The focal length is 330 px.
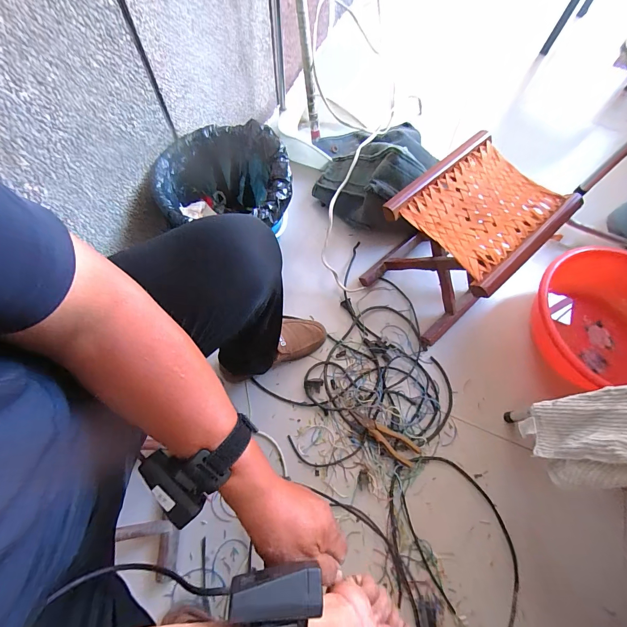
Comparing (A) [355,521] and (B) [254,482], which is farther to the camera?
(A) [355,521]

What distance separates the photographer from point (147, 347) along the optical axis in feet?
0.857

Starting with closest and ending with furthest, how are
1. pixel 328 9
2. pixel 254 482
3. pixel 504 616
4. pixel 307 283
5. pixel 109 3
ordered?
pixel 254 482 < pixel 109 3 < pixel 504 616 < pixel 307 283 < pixel 328 9

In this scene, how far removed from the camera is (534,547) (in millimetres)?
659

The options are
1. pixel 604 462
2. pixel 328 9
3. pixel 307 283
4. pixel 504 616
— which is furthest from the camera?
pixel 328 9

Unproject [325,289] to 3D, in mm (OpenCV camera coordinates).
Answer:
(34, -65, 915)

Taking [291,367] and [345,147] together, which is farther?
[345,147]

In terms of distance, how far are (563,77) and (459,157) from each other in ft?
4.055

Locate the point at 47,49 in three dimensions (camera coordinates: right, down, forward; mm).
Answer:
(-370, -368, 465)

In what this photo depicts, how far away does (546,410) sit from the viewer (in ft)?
1.775

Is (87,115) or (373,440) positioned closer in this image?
(87,115)

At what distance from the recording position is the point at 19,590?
8.40 inches

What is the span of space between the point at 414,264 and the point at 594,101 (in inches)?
52.99

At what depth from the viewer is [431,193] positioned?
64.3 cm

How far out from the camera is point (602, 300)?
2.748ft

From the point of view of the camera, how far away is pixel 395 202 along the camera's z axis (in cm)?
63.9

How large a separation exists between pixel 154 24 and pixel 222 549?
98.4 cm

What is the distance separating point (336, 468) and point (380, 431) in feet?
0.400

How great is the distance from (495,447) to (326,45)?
1.364m

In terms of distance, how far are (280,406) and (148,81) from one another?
718 millimetres

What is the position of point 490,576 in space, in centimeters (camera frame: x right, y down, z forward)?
(34.1, 50.7, 64.5)

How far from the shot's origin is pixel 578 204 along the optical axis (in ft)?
2.104

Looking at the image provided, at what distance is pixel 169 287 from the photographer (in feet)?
1.398
